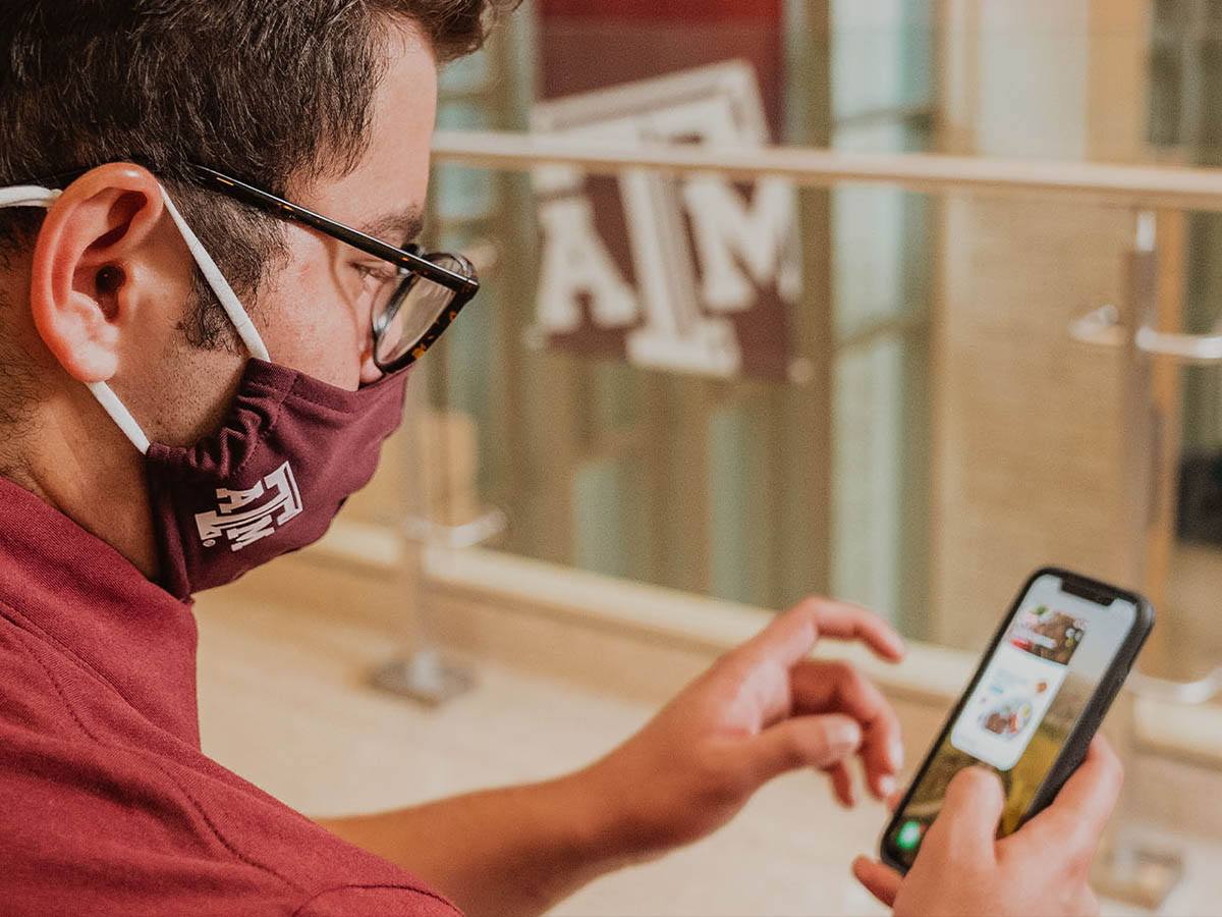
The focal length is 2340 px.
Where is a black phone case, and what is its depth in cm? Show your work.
Pixel: (1084, 721)
Endpoints: (893, 868), (1143, 597)
Apparent size = √((1143 − 893)² + (868 − 597)²) = 369 px
Physical size ≈ 14.5 cm
Distance from the camera = focal length × physical size / apparent size = 2340 × 14.5 / 369 = 92.0 cm
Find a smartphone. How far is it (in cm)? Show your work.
Pixel: (1029, 702)
Endpoints: (897, 868), (1119, 589)
Apparent size = √((1119 − 897)² + (868 − 589)²) = 357 px
Physical size ≈ 14.6 cm
Distance from the camera = focal length × physical size / apparent size = 2340 × 14.6 / 357 = 95.7 cm
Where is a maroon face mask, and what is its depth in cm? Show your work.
Pixel: (265, 473)
Endpoints: (160, 556), (404, 371)
Apparent size = √((404 − 160)² + (556 − 371)²) = 306 px
Physical size ≈ 11.0 cm
Distance from the camera = focal length × physical size / apparent size = 2340 × 11.0 / 306 = 84.1 cm
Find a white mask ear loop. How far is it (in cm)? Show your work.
Pixel: (219, 285)
Endpoints: (161, 189), (265, 360)
Apparent size = √((265 − 161)² + (360 − 189)²) = 200 px
Physical size ≈ 6.9 cm
Distance from the camera = focal length × physical size / apparent size = 2340 × 6.9 / 200 = 80.7 cm
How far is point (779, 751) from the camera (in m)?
0.94
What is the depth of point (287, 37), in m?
0.78
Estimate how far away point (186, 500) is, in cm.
82.0
